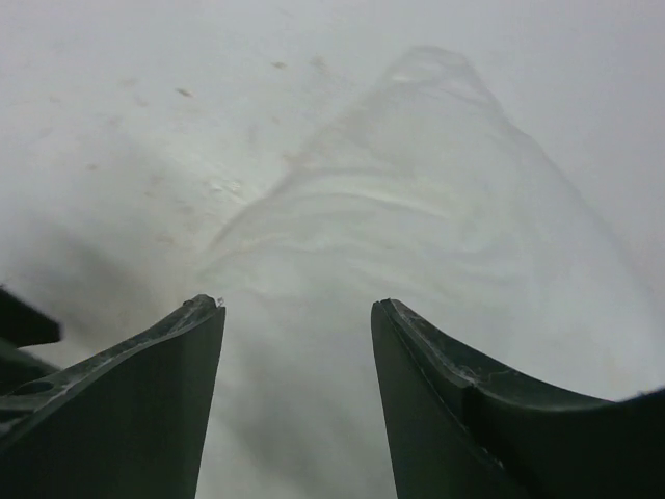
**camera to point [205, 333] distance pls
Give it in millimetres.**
126

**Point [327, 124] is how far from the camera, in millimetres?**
421

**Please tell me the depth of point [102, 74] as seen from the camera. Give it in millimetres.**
417

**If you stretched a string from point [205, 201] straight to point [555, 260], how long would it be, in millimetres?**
321

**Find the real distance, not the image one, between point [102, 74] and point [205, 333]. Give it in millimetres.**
395

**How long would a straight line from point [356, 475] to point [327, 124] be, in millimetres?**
315

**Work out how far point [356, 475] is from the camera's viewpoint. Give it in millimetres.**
392

